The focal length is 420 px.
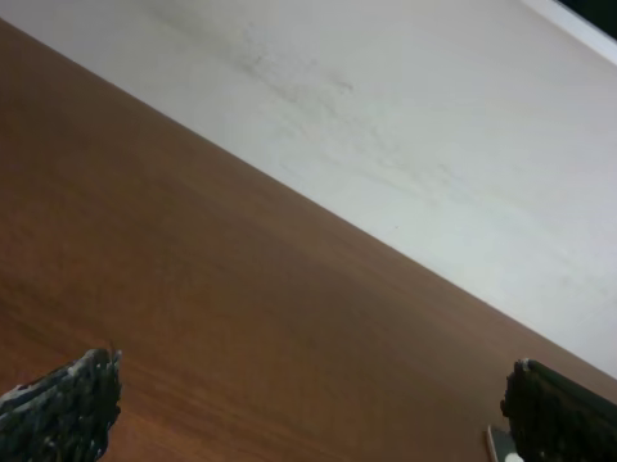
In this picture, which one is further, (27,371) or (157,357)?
(157,357)

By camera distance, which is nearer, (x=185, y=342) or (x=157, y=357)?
(x=157, y=357)

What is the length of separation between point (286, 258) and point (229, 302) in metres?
0.117

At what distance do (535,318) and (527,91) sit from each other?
0.364m

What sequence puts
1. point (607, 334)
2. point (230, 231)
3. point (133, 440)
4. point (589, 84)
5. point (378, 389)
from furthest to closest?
point (607, 334), point (589, 84), point (230, 231), point (378, 389), point (133, 440)

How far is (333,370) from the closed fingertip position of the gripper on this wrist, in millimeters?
291

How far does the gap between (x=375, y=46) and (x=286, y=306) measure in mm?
361

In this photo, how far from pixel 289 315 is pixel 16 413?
342mm

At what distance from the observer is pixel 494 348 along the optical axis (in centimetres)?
55.4

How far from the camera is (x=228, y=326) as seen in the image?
351 millimetres

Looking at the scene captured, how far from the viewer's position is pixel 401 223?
2.104 feet

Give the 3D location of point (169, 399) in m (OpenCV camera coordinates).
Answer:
(-0.091, 0.110, 0.274)

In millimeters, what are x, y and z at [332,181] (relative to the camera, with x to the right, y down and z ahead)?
(36, -74, 631)

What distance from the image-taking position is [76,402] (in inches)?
3.13

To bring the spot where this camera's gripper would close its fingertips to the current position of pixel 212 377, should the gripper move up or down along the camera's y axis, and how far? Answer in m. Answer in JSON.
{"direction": "down", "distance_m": 0.073}

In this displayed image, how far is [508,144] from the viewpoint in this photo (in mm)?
567

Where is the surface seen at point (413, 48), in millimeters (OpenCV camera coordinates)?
(137, -239, 539)

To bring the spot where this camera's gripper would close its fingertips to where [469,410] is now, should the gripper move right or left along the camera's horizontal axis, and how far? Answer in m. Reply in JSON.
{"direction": "right", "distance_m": 0.164}

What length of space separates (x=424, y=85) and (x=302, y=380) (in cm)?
41.5

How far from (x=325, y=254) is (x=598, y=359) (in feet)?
1.720

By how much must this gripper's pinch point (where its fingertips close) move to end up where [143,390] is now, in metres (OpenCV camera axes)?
(-0.108, 0.069, 0.175)

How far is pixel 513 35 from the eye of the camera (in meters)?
0.514

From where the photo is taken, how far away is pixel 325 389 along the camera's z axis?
13.71 inches

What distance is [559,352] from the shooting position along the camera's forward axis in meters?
0.662

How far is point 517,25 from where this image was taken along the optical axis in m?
0.509

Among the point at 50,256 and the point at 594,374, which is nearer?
the point at 50,256

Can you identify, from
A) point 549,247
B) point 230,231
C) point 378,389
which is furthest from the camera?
point 549,247
